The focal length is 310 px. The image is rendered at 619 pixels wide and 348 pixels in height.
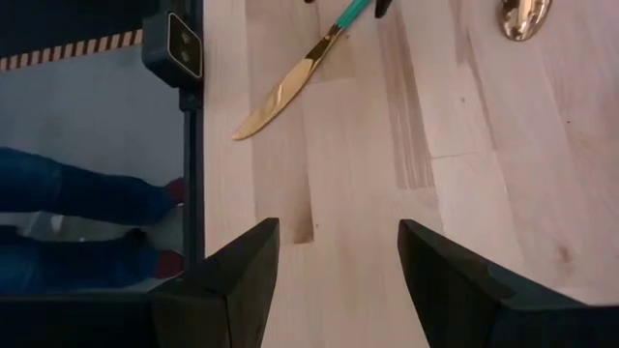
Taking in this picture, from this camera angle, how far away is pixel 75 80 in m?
1.400

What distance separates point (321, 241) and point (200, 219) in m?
0.105

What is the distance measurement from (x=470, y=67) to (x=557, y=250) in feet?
0.477

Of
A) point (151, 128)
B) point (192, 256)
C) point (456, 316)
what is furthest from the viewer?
point (151, 128)

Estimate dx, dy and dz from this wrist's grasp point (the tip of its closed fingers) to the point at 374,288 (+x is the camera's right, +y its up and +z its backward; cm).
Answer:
(3.5, -6.3, -11.5)

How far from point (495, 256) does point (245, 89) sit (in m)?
0.238

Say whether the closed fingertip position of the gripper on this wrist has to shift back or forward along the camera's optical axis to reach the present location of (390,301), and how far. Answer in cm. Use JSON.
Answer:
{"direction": "forward", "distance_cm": 11.1}

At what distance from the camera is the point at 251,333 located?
73mm

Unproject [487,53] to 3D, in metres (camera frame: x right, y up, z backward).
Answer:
(0.138, 0.096, -0.242)

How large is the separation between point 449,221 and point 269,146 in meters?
0.152

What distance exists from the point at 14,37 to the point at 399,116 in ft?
7.004

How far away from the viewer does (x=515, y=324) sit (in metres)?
0.055

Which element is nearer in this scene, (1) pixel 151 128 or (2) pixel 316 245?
(2) pixel 316 245

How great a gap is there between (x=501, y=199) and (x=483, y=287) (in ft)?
0.608

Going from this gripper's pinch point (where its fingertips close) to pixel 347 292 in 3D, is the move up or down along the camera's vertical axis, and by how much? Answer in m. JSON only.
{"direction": "down", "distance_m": 0.067}

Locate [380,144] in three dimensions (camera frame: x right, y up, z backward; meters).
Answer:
(0.055, 0.024, -0.245)

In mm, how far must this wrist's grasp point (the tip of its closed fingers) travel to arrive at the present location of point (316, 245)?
135

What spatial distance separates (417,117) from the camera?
243mm

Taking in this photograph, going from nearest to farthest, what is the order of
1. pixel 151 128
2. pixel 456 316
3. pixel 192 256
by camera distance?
pixel 456 316 → pixel 192 256 → pixel 151 128

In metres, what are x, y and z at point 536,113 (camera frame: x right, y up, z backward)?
(0.165, 0.045, -0.226)

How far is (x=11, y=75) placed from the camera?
4.910 feet

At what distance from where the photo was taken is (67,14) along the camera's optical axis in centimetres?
151.1

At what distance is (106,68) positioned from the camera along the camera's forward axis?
1.376 metres

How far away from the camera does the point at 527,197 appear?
0.709ft

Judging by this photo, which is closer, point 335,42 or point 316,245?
point 316,245

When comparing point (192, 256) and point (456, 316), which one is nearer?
point (456, 316)

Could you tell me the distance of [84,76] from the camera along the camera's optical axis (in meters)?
1.393
